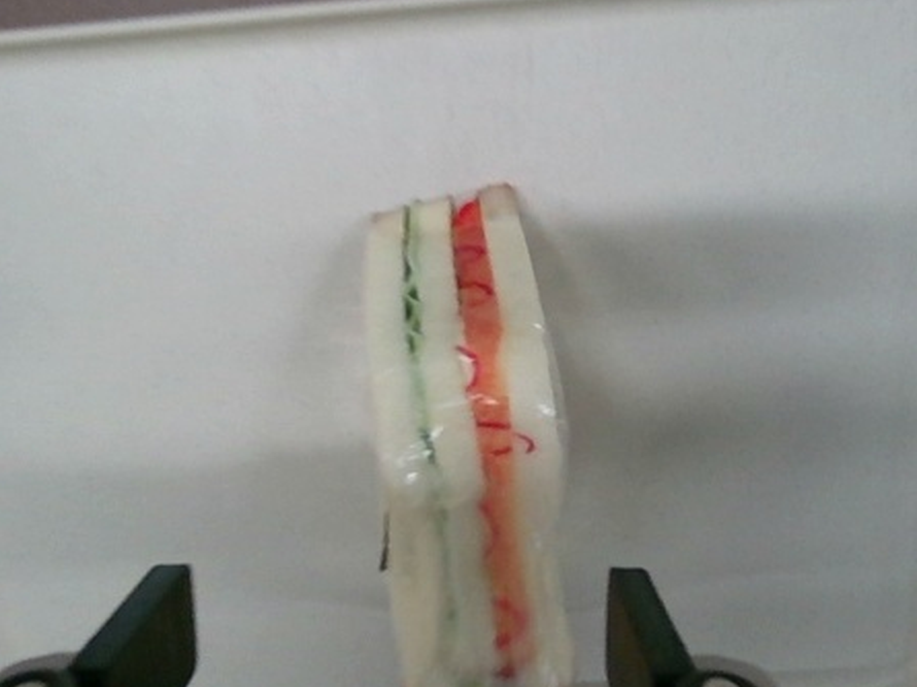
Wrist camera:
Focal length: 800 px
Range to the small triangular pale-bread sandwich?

185 mm

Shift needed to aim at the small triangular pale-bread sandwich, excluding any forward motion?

14 mm right, 17 mm up

